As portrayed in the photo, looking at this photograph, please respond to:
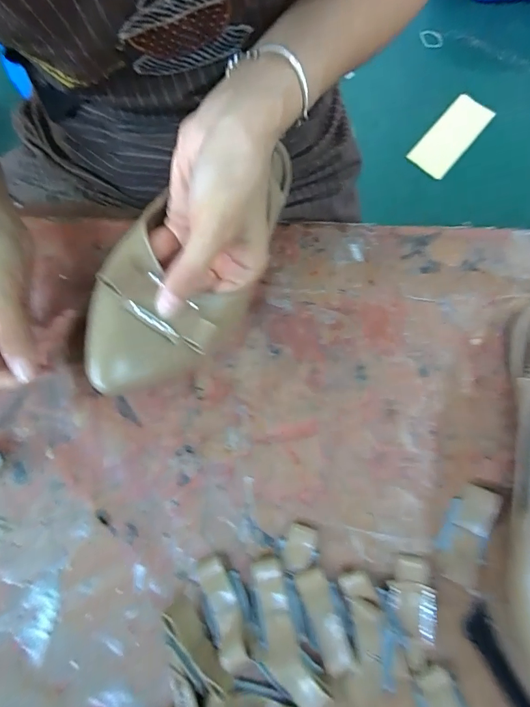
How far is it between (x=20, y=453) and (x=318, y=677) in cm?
26.6

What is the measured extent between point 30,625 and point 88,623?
0.131 ft

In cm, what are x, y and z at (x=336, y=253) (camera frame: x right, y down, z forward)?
(5.9, -8.3, 32.7)

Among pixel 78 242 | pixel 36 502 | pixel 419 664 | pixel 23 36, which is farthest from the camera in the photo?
pixel 78 242

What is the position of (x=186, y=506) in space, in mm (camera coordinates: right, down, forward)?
(-58, 113, 290)

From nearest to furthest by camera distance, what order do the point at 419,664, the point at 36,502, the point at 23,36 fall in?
1. the point at 23,36
2. the point at 419,664
3. the point at 36,502

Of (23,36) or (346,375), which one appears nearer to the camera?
(23,36)

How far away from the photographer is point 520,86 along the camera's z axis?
1190mm

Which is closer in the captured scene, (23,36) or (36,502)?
(23,36)

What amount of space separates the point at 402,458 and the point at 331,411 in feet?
0.205

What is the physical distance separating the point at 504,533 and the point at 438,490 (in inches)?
1.89

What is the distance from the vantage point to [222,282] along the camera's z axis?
0.249 metres

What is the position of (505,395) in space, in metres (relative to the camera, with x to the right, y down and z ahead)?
(0.181, 0.032, 0.296)

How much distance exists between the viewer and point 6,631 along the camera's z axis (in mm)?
275

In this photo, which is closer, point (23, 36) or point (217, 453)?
point (23, 36)

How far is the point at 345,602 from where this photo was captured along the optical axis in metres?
0.267

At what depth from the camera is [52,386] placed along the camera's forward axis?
1.015 feet

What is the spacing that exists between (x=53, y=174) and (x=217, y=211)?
1.017 ft

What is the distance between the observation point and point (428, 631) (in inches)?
10.31

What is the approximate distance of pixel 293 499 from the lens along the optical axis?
291 millimetres

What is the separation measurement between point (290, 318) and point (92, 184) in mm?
256

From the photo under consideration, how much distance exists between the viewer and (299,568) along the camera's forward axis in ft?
0.896

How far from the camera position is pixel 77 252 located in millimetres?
331
